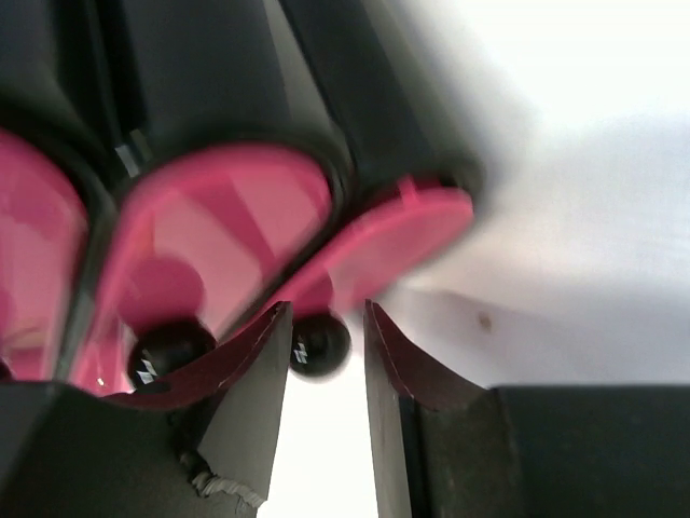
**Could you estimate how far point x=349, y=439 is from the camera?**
215 mm.

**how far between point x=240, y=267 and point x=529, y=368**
100 mm.

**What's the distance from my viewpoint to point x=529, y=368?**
141 mm.

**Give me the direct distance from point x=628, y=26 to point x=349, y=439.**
199 mm.

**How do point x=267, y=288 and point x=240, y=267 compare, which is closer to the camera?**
Point x=240, y=267.

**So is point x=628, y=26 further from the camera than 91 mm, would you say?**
Yep.

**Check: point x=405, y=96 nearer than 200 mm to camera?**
Yep.

